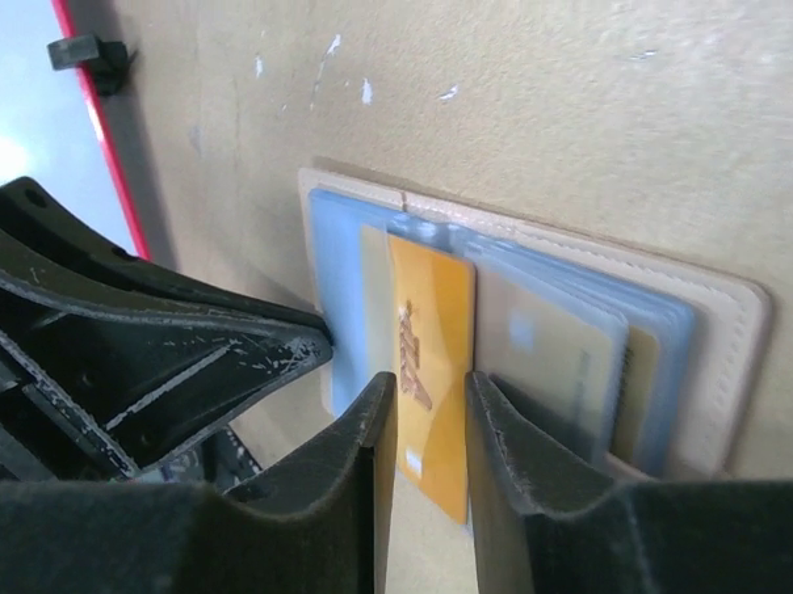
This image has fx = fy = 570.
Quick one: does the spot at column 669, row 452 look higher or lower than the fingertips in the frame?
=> The spot at column 669, row 452 is lower in the frame.
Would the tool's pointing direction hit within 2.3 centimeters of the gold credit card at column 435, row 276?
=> Yep
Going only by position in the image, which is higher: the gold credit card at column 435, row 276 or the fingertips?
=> In the image, the gold credit card at column 435, row 276 appears higher than the fingertips.
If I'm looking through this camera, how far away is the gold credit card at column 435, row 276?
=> The z-distance from the camera to the gold credit card at column 435, row 276 is 16.0 centimeters.
